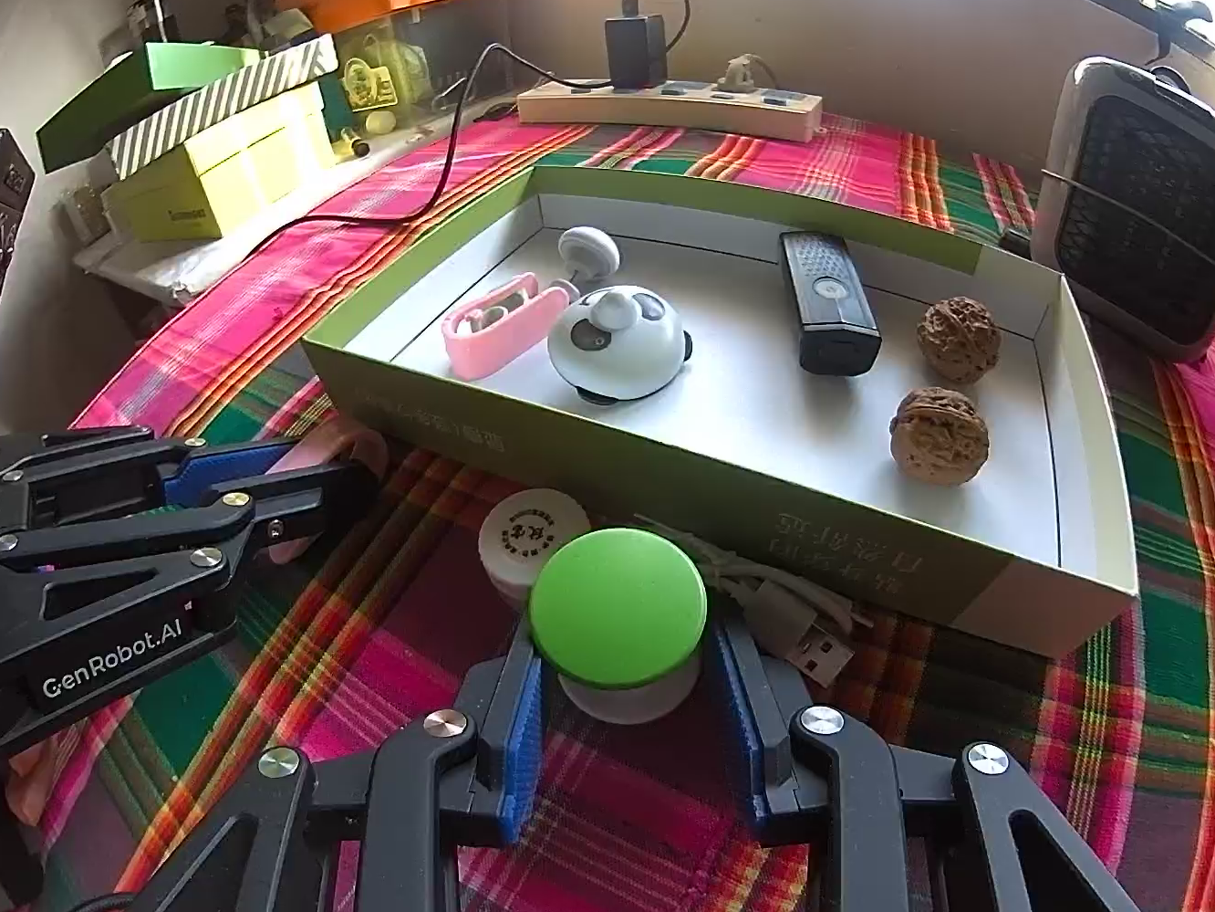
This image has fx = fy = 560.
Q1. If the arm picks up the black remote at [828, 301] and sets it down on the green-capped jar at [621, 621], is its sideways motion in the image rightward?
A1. no

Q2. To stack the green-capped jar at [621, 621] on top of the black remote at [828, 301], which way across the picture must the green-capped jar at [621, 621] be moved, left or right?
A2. right

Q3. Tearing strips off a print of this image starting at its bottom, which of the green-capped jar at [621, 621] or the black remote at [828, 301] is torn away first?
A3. the green-capped jar

